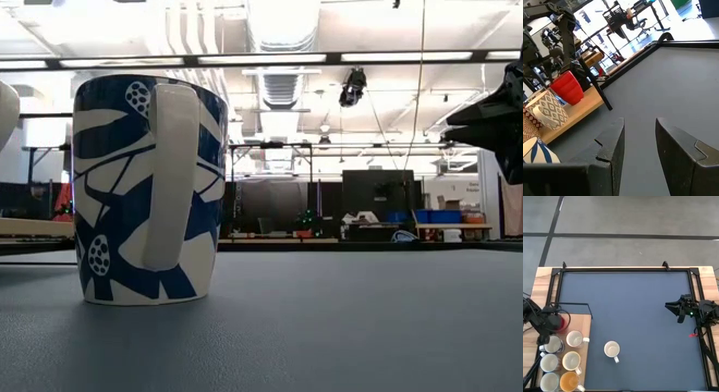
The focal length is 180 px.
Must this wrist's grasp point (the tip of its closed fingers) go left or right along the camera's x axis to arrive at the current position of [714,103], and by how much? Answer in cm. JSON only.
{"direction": "right", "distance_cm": 14.6}

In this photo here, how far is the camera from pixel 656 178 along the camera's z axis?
250 millimetres

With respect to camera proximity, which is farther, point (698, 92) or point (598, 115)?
point (598, 115)

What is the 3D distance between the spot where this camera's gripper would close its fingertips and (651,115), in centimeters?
26.4

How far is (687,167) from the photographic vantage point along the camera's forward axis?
0.065m

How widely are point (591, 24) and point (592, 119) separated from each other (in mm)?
2760

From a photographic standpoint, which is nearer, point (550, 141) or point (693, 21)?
point (550, 141)

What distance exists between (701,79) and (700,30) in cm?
237.0

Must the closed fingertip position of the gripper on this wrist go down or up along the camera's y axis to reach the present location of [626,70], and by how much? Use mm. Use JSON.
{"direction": "up", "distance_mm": 125}

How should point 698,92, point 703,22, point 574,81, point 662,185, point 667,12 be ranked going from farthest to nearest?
point 667,12
point 703,22
point 574,81
point 698,92
point 662,185

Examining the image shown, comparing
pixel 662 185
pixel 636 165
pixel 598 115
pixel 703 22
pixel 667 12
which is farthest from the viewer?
pixel 667 12

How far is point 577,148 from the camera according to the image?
0.422 m

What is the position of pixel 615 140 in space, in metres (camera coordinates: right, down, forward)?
(-0.002, 0.018, 0.074)

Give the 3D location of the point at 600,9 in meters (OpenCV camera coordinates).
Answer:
(-0.336, -1.428, 2.881)

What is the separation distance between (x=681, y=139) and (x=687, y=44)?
21.18 inches

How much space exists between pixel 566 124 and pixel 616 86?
0.635 ft

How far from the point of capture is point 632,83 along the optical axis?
537 mm

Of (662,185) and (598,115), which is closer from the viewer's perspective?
(662,185)

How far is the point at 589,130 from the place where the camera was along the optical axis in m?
0.455

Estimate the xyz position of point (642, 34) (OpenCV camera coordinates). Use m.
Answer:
(0.353, -1.062, 2.967)

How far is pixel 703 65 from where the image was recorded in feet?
1.327

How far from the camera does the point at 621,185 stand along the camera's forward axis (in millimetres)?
274

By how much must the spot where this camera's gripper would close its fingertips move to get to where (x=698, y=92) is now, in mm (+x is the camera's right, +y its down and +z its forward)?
(136, -29, 234)

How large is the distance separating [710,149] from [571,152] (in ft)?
1.328

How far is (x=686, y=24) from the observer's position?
9.407 feet

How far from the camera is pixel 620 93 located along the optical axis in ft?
1.728

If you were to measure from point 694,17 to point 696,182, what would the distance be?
347.1 cm
